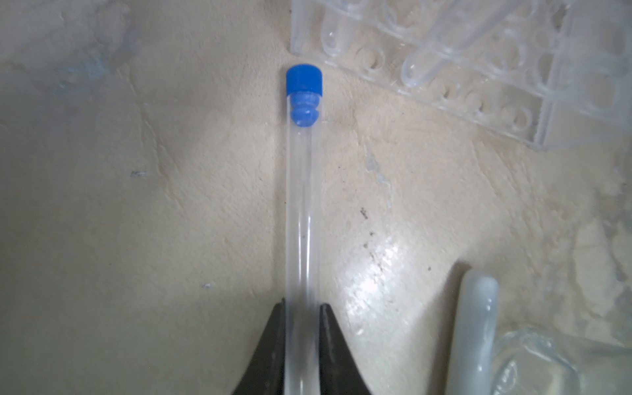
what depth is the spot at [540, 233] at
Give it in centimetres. Around 11 centimetres.
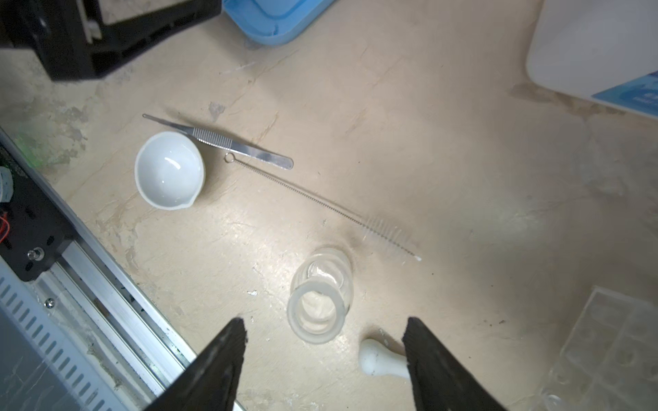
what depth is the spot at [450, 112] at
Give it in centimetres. Around 20 centimetres.
